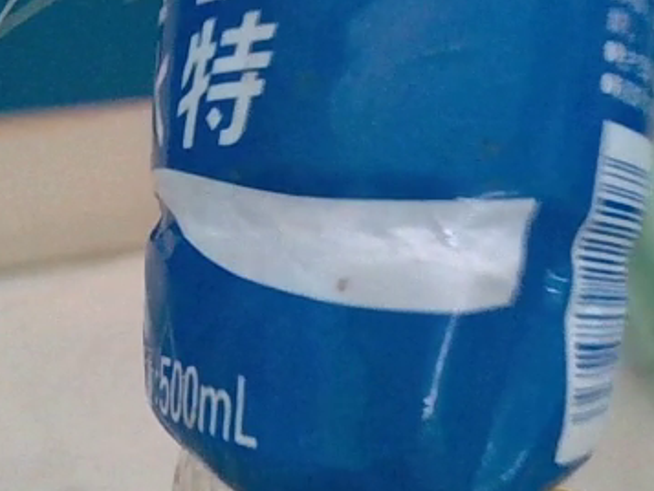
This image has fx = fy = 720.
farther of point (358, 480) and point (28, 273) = point (28, 273)
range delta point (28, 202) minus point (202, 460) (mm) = 440
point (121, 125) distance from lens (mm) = 485
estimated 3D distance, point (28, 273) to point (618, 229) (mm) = 532
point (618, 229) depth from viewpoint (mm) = 67
